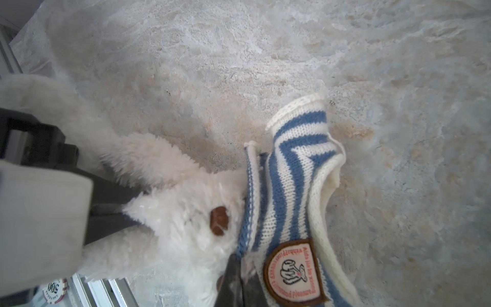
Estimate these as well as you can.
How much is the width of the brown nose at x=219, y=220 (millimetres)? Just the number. 11
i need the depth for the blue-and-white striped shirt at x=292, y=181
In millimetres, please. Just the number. 110
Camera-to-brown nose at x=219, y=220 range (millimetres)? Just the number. 100
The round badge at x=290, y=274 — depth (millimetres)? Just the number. 98
